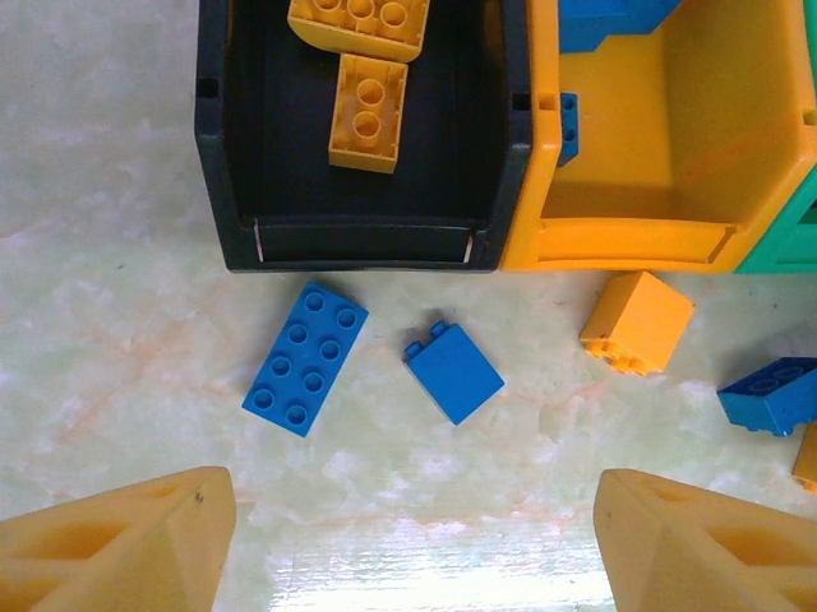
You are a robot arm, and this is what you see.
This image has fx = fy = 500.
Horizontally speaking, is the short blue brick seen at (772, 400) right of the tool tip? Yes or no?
Yes.
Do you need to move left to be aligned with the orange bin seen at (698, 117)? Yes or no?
No.
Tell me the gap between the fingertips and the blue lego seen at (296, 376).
Roughly 140mm.
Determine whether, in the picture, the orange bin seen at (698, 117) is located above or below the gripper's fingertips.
Above.
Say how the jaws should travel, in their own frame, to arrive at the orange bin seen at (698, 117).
Right 144mm, up 32mm and forward 204mm.
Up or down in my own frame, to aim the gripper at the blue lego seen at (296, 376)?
Down.
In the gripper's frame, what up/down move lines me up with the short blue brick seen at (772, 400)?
Down 87mm.
